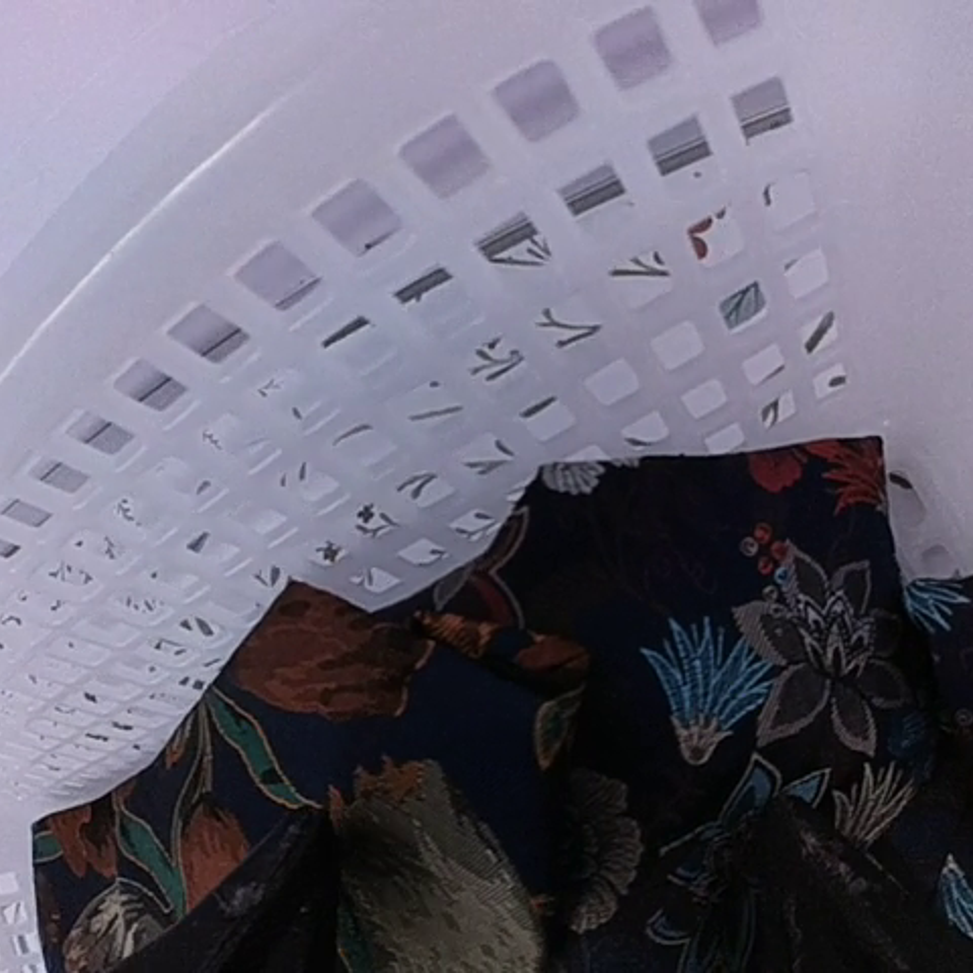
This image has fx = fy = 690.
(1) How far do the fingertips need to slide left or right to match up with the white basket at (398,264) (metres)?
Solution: 0.016 metres left
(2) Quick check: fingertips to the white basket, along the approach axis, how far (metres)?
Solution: 0.010 metres
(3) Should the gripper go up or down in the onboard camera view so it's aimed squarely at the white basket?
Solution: up
